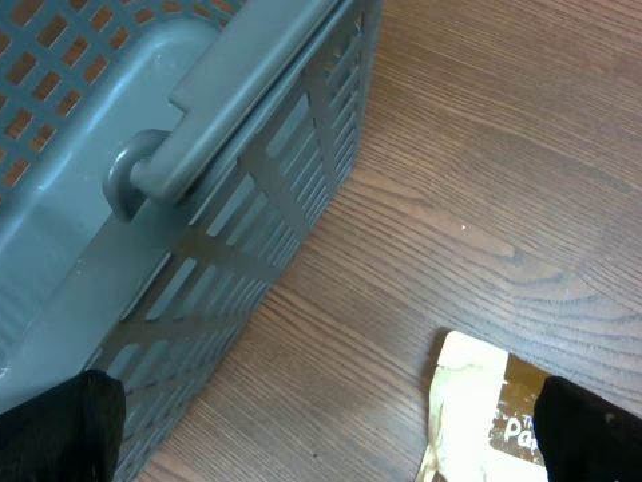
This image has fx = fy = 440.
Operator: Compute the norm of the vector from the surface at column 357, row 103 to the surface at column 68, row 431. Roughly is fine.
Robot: ~20 cm.
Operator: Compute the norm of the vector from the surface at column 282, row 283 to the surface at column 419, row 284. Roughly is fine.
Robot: ~11 cm.
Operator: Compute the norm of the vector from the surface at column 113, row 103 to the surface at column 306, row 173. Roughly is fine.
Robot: ~26 cm.
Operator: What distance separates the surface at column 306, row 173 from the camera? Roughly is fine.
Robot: ~23 cm.
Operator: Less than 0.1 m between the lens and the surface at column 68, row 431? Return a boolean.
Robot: True
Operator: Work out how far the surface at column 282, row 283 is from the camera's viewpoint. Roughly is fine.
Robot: ~36 cm.
